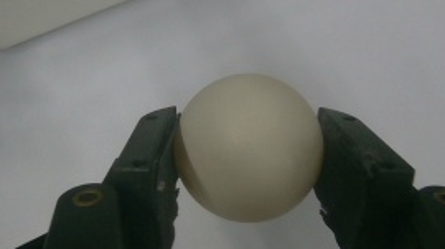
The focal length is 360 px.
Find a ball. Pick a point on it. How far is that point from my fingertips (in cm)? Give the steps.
Where the fingertips would meet: pixel (238, 139), depth ≈ 11.2 cm
Ball: pixel (249, 149), depth ≈ 7.3 cm
Forward = object depth − fingertip depth = 7.3 − 11.2 = -3.9 cm
Right of the fingertips ≈ -0.1 cm
Down from the fingertips ≈ 0.0 cm
Total distance = √(forward² + right² + down²) = √((-3.9)² + (-0.1)² + 0.0²) = 3.9 cm
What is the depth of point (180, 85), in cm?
23.6
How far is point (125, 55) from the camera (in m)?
0.238
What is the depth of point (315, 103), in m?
0.242
